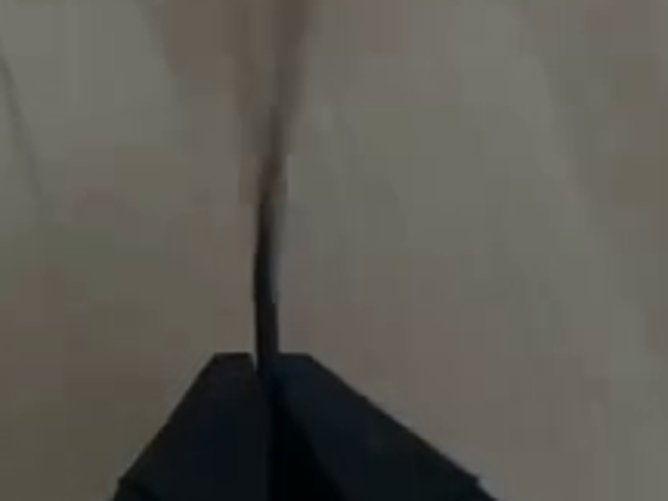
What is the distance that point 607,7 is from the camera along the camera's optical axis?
0.130 metres

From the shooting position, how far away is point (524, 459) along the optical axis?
0.130m

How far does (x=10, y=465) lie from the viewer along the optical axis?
0.119 meters

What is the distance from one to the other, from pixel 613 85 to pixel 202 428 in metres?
0.074

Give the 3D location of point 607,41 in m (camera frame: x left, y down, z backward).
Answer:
(-0.033, -0.026, -0.131)

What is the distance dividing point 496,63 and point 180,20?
0.039 meters

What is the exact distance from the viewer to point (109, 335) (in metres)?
0.121

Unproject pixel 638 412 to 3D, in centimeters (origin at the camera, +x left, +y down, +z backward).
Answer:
(-3.7, 2.0, -13.2)

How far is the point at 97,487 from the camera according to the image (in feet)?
0.397

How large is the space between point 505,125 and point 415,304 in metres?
0.025

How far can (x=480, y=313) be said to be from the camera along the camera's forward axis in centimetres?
12.8

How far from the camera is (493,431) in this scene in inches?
5.07

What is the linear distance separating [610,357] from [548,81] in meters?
0.035

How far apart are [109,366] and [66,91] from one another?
34 mm

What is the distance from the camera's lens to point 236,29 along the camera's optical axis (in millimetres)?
123

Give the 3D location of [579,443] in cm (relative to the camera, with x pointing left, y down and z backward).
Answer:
(-2.9, 2.4, -13.1)

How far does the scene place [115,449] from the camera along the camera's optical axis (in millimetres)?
121
